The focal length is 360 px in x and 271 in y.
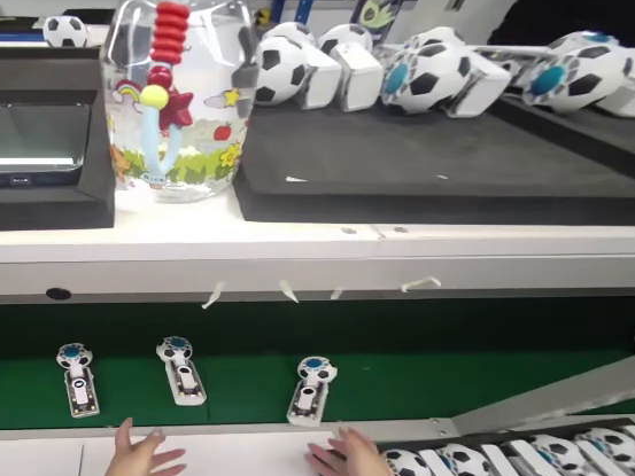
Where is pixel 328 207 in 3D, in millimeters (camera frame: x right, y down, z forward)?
(4, -23, 253)

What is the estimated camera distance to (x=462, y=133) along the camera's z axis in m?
0.42

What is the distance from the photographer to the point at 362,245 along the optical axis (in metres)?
0.25

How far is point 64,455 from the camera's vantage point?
383mm

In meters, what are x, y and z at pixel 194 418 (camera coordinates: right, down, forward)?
(-0.183, 0.404, 0.535)

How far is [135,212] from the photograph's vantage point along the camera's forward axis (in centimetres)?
21.9

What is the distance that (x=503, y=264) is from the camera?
0.33 metres

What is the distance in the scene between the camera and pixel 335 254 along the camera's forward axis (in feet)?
0.80

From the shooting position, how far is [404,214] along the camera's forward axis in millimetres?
270

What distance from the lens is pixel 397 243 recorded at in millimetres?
261

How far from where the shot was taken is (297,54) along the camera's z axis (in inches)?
15.86
